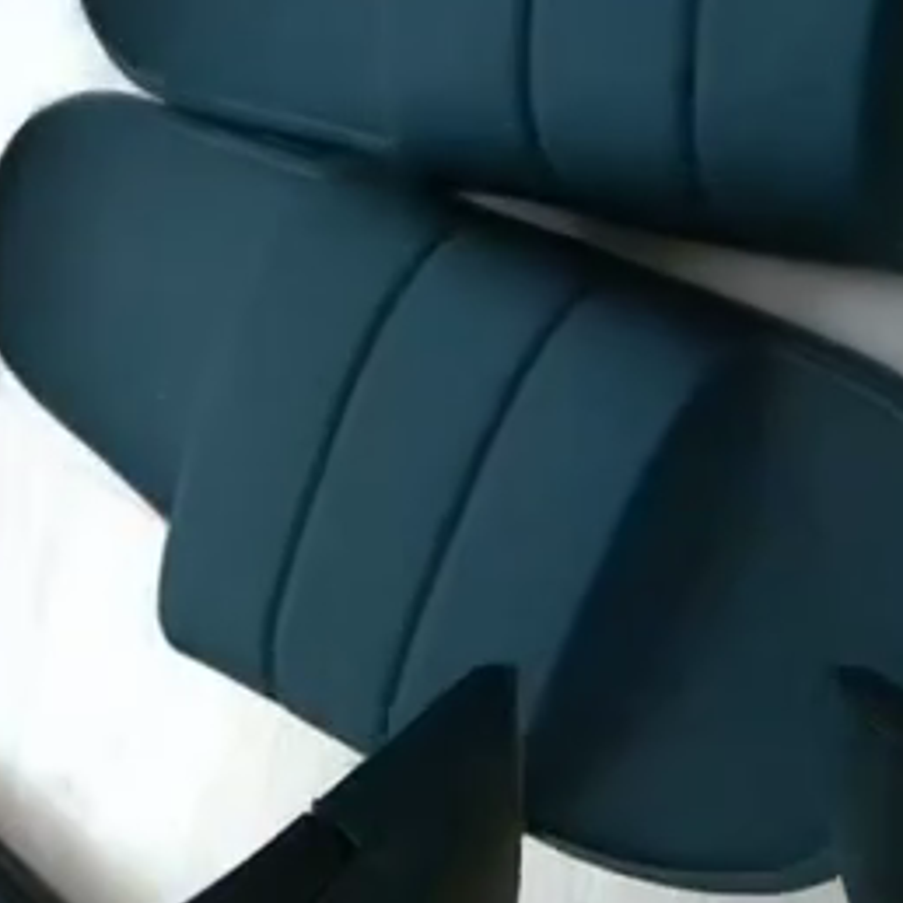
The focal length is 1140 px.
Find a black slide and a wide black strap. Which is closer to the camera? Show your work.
Black slide: at (491, 456), depth ≈ 16.3 cm
Wide black strap: at (631, 5), depth ≈ 14.0 cm
Comparison: 14.0 < 16.3
Answer: wide black strap
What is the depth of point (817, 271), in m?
0.187
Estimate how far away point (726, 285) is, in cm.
19.5
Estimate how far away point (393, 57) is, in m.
0.155
